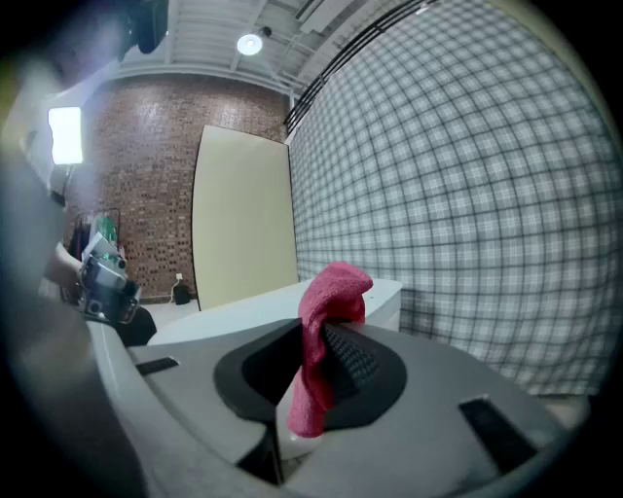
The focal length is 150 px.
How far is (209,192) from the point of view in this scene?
2.861 ft

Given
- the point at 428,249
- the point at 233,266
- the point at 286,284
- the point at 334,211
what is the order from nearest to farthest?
the point at 428,249
the point at 334,211
the point at 233,266
the point at 286,284

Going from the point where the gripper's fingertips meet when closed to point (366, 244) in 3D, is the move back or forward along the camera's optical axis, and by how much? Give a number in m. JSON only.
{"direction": "forward", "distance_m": 0.522}

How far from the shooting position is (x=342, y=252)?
0.77 m

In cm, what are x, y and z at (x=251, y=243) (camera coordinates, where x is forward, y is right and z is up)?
(110.1, -47.1, 2.3)

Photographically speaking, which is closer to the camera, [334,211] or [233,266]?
[334,211]

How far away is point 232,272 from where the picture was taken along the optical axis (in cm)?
102.5

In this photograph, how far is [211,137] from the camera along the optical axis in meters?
0.81

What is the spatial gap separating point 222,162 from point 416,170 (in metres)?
1.18

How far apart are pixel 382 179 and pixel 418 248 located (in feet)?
0.96

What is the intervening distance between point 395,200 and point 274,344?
574 mm

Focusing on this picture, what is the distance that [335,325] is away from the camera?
89 millimetres

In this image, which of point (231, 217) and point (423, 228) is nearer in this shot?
point (423, 228)

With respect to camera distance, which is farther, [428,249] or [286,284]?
[286,284]

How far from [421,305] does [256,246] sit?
110.6 cm

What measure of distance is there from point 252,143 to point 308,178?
0.58 metres

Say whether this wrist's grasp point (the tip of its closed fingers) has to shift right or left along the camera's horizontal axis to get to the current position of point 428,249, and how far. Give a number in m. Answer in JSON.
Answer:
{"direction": "right", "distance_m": 0.398}

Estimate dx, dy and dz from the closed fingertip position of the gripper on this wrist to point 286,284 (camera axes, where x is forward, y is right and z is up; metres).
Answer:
(1.209, -0.224, -0.296)

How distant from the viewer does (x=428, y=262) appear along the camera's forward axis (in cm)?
41.8

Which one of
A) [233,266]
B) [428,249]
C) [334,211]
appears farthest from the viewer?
[233,266]

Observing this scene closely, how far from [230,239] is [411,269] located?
3.621 feet

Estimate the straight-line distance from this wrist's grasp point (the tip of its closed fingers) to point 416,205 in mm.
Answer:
519

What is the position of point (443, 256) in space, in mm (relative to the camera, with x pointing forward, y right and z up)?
(376, 421, -31)

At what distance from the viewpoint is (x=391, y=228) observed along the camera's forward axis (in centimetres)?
51.6

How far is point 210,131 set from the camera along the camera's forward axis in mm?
796

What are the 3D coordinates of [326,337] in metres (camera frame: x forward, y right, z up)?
(0.092, 0.010, -0.062)

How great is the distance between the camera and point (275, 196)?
1.19m
